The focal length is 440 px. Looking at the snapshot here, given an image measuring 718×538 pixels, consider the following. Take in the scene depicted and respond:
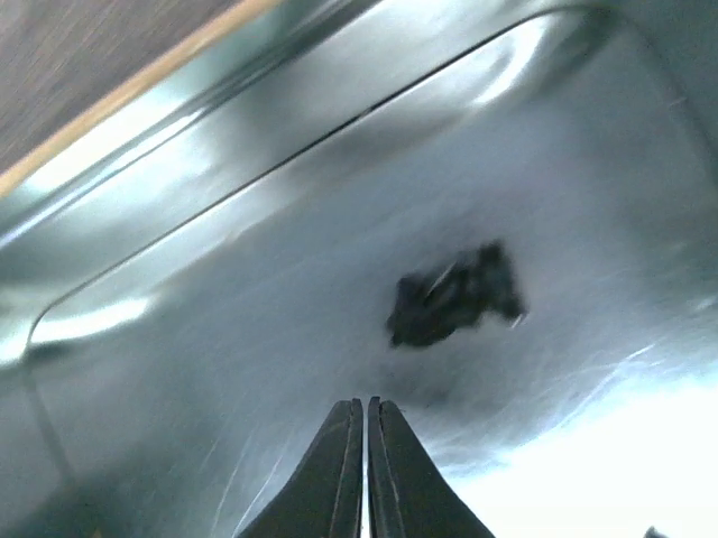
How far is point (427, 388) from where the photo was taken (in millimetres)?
105

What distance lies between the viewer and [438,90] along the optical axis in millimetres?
104

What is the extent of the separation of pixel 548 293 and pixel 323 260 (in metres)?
0.054

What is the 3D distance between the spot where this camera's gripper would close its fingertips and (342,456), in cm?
2.5

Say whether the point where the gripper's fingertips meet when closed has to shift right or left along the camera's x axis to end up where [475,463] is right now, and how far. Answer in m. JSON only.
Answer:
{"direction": "right", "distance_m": 0.026}

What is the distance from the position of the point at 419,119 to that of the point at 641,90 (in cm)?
4.8

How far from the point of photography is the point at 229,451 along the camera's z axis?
119mm

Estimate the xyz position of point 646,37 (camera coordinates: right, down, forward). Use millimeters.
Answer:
(62, -50, 93)

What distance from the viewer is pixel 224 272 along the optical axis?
11.8 cm

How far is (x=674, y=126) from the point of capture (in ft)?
0.300

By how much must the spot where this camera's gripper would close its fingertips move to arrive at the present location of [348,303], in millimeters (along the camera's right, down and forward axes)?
(-4, -26, 14)

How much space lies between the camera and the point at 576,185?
0.318ft

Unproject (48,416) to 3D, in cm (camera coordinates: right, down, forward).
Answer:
(-9.4, 4.5, 13.2)

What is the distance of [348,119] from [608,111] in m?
0.059

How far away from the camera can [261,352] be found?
0.378 ft

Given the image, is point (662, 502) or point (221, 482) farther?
point (221, 482)

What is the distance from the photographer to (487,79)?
0.102 m

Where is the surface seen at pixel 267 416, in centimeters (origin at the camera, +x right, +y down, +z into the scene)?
(-2.4, 3.9, 11.5)

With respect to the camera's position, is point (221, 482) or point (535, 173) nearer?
point (535, 173)

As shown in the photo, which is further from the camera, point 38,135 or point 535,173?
point 38,135

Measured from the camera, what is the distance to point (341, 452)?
7.1cm

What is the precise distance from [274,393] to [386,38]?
0.308ft

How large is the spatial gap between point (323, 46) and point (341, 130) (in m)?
0.021

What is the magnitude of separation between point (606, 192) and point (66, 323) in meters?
0.149

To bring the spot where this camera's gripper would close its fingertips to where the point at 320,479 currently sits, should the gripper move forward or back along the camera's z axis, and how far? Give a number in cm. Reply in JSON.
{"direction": "back", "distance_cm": 3.4}
